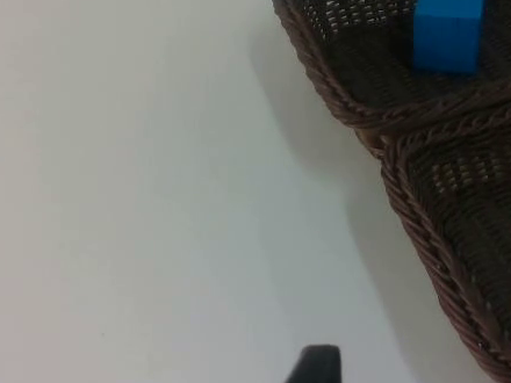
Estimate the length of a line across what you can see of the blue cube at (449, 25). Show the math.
Actual span ≈ 5.0 cm
Edge pixels: (414, 22), (481, 29)
Apparent span = √((481 - 414)² + (29 - 22)²) = 67 px
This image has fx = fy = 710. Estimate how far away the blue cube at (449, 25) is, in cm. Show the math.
Distance = focal length × actual span / apparent span = 710 × 5.0 / 67 = 53.0 cm
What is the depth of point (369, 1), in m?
0.59
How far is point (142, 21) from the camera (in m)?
0.64
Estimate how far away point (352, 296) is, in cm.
45.5
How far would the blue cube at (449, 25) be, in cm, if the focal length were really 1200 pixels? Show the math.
Distance = focal length × actual span / apparent span = 1200 × 5.0 / 67 = 89.6 cm
